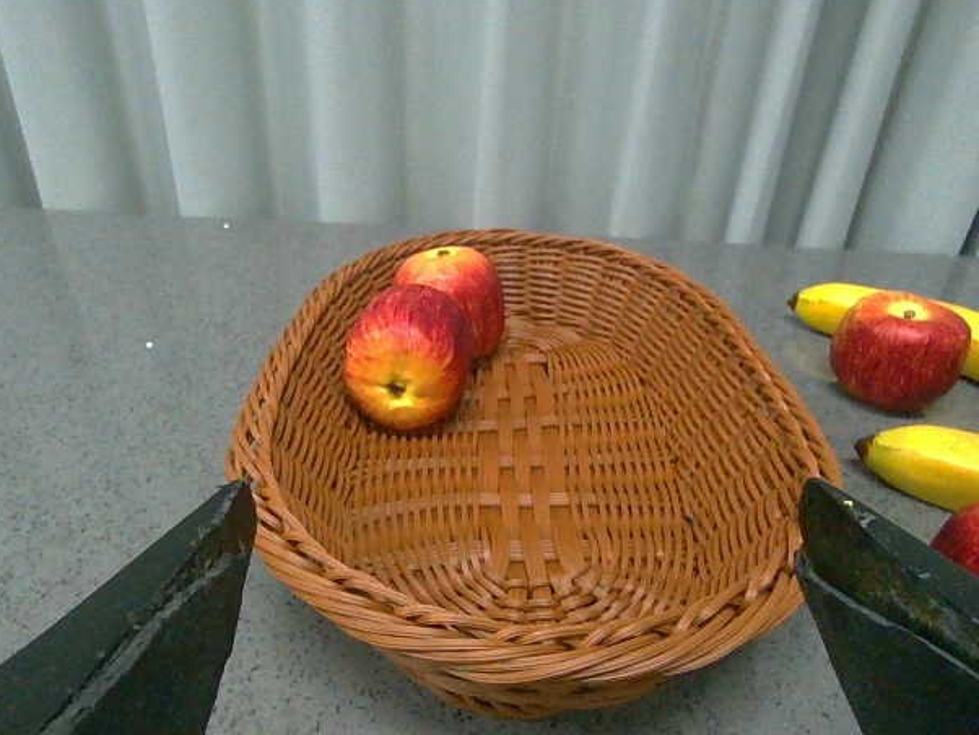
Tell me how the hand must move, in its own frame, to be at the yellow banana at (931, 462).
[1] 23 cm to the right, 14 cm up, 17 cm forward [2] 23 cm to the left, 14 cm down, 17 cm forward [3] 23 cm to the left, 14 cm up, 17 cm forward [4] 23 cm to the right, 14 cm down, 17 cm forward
4
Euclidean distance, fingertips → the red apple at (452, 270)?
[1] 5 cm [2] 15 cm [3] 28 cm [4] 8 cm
3
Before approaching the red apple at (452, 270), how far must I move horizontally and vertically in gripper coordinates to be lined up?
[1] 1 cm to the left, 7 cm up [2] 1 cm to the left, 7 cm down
2
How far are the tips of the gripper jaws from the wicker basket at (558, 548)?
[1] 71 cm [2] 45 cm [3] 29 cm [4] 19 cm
4
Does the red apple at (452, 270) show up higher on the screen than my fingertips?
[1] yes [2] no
1
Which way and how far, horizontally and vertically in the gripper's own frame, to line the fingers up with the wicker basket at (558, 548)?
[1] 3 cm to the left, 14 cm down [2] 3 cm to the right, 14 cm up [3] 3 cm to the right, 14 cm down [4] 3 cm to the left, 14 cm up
3
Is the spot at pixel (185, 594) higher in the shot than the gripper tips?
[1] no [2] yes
1
